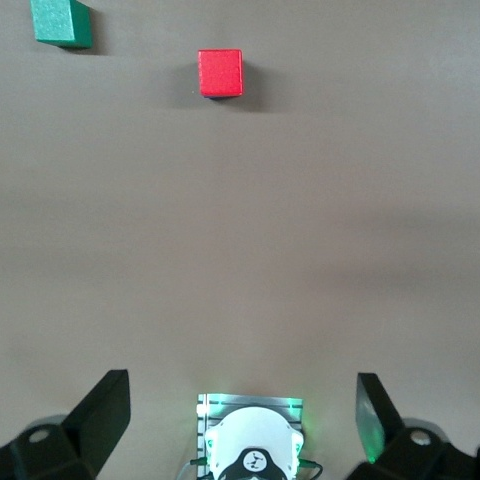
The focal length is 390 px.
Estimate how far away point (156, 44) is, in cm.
51.5
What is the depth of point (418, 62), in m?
0.529
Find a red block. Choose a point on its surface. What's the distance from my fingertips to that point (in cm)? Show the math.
Where the fingertips would meet: pixel (247, 382), depth ≈ 16.4 cm
Red block: pixel (221, 72), depth ≈ 45.9 cm
Ahead = object depth − fingertip depth = 45.9 − 16.4 = 29.5 cm
Right of the fingertips ≈ -5.0 cm
Down from the fingertips ≈ -26.1 cm
Total distance = √(ahead² + right² + down²) = √(29.5² + (-5.0)² + (-26.1)²) = 39.7 cm
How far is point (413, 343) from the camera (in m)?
0.675
